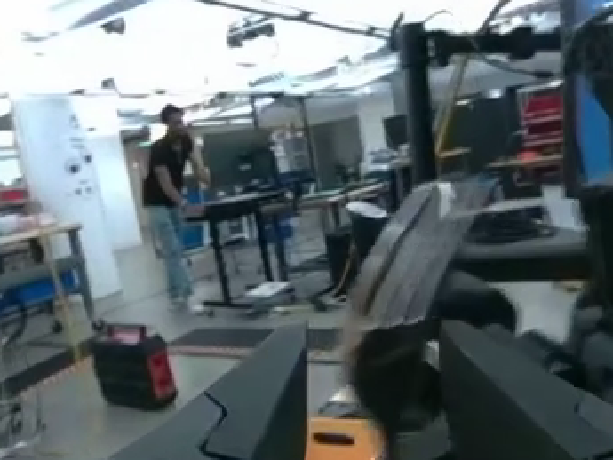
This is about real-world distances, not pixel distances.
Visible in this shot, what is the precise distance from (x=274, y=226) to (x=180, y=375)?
1930 mm

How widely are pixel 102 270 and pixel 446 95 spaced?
15.739 feet

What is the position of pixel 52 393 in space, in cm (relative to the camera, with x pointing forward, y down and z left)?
(355.0, 100.8, 156.2)

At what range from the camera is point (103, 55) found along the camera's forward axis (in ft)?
17.41

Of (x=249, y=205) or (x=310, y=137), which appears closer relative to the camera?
(x=249, y=205)

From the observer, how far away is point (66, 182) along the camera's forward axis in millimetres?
5196

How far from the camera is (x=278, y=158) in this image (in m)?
4.87

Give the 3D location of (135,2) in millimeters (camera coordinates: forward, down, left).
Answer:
(5204, -2027, 1517)

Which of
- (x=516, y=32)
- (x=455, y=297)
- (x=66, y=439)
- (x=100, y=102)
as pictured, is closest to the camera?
(x=455, y=297)

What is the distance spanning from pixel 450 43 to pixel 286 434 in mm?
1025

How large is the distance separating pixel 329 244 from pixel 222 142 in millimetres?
1189

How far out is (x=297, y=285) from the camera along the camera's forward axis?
4947 mm

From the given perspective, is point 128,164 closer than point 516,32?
No

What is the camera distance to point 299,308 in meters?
4.58

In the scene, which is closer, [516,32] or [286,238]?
[516,32]

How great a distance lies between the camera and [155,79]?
216.84 inches

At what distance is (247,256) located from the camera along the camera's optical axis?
17.437ft

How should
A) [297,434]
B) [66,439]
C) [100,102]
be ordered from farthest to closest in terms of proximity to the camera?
[100,102]
[66,439]
[297,434]

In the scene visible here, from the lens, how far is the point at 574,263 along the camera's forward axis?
2.861ft

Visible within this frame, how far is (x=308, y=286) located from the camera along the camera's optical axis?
15.969ft

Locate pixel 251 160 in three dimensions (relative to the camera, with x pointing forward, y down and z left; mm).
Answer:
(4727, -562, 444)

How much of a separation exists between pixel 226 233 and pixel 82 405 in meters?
2.09

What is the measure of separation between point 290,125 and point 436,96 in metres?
4.63
